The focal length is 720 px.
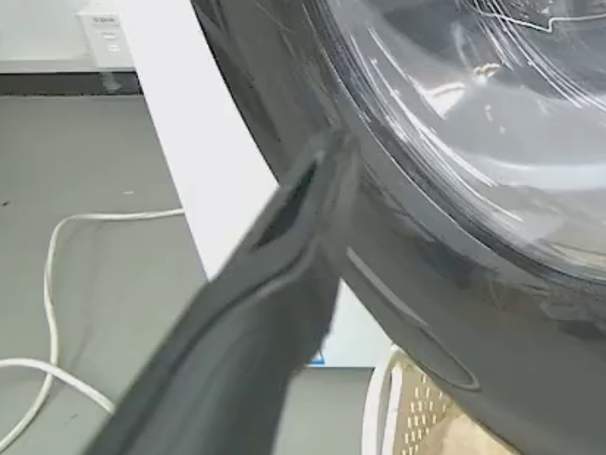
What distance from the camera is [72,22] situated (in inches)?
48.79

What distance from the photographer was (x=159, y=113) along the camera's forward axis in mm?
561

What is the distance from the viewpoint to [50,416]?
798mm

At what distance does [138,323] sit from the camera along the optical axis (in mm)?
863

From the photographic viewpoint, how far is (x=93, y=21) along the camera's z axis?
119.8cm

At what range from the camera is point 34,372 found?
84.5 centimetres

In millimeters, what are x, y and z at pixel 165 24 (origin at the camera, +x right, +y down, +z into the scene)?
(-91, -135, 505)

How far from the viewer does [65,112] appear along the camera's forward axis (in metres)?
1.29

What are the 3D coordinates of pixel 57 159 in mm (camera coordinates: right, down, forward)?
(-343, -104, 1172)

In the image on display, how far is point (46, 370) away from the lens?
84.2cm

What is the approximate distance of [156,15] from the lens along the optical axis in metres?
0.50

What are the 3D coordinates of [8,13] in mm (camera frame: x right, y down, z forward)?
(-456, -341, 1257)
